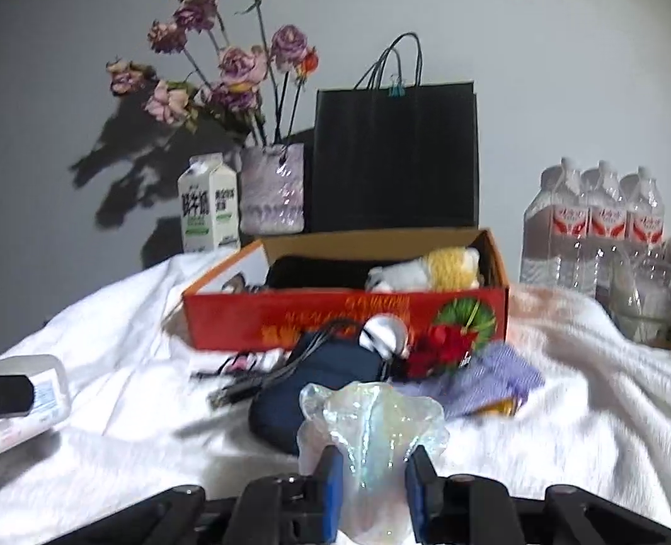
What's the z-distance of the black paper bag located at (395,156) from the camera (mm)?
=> 673 mm
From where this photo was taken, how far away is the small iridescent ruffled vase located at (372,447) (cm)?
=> 12.7 cm
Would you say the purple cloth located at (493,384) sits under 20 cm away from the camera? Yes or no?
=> No
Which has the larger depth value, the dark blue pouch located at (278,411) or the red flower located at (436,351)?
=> The red flower
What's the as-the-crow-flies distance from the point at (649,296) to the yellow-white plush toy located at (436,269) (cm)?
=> 22.6 cm
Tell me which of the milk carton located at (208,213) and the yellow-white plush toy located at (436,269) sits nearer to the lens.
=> The yellow-white plush toy
